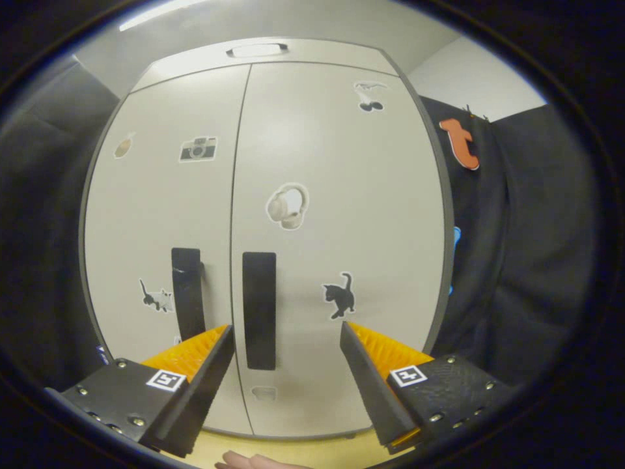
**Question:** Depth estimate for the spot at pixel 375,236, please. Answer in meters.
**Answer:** ~0.223 meters

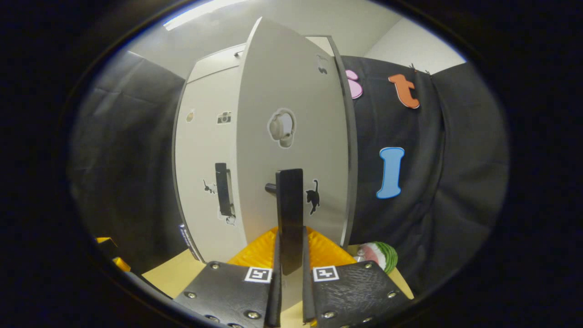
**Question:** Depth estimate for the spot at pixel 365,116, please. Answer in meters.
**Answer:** ~0.622 meters

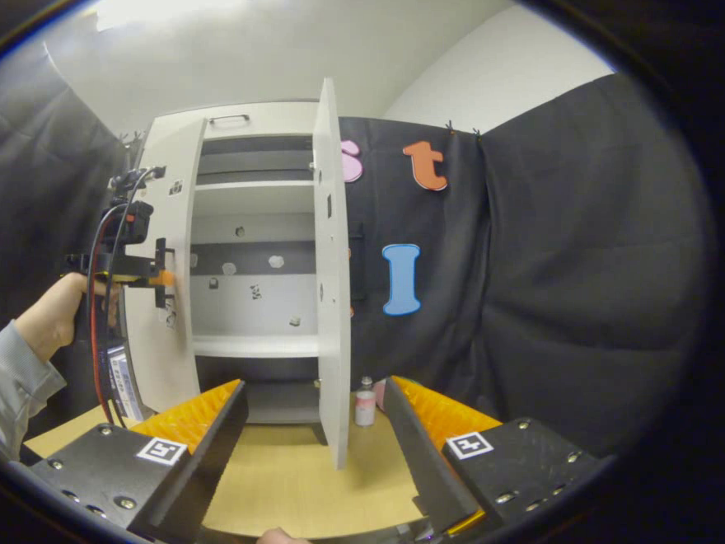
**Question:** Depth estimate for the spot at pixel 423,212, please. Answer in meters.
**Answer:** ~1.038 meters

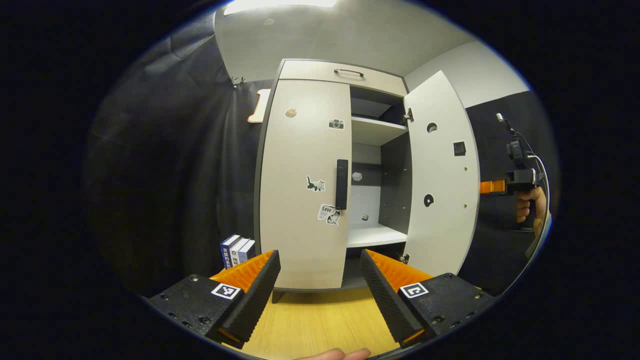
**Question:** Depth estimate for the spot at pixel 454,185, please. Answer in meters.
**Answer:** ~0.288 meters

